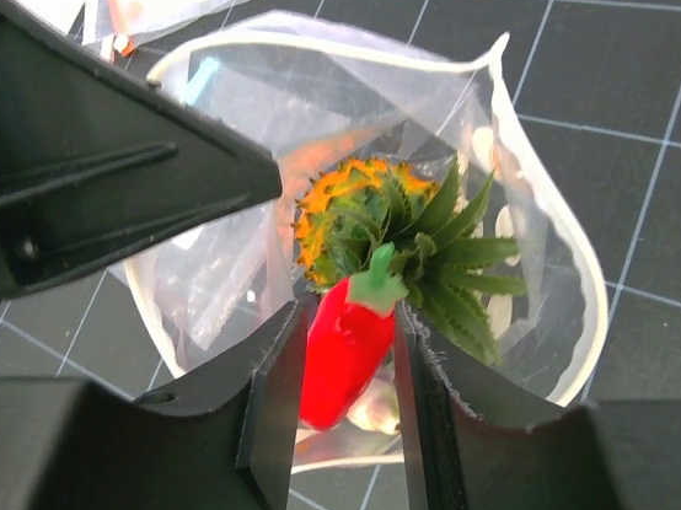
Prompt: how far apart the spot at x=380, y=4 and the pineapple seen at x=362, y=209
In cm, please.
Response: 27.4

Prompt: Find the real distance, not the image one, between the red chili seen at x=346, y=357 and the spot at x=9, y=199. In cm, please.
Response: 11.5

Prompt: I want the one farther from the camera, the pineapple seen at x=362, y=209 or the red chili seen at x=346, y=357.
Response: pineapple

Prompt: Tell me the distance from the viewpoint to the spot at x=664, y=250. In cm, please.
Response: 30.6

